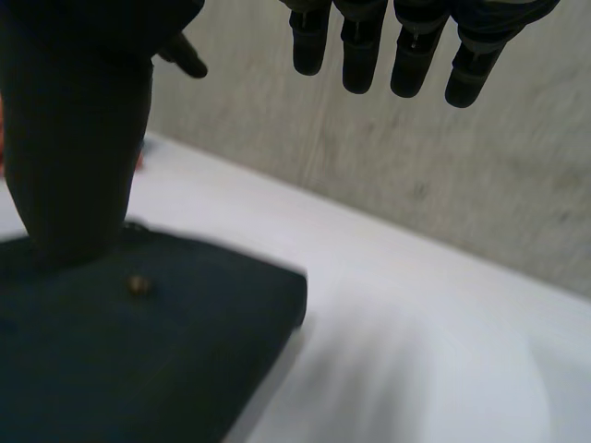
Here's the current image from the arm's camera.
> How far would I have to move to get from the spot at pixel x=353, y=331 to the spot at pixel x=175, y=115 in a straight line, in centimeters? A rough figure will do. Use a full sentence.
The straight-line distance between the spot at pixel x=353, y=331 and the spot at pixel x=175, y=115 is 66 centimeters.
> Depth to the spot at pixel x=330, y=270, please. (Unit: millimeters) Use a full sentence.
Relative to the camera, the spot at pixel x=330, y=270 sits at a depth of 465 millimeters.
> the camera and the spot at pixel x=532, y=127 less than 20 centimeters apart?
no
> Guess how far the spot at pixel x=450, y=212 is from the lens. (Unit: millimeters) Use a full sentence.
Measured from the camera, the spot at pixel x=450, y=212 is 593 millimeters away.
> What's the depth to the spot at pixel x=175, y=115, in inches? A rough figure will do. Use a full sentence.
The spot at pixel x=175, y=115 is at a depth of 32 inches.
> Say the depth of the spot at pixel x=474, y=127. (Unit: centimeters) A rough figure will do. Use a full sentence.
The depth of the spot at pixel x=474, y=127 is 55 centimeters.
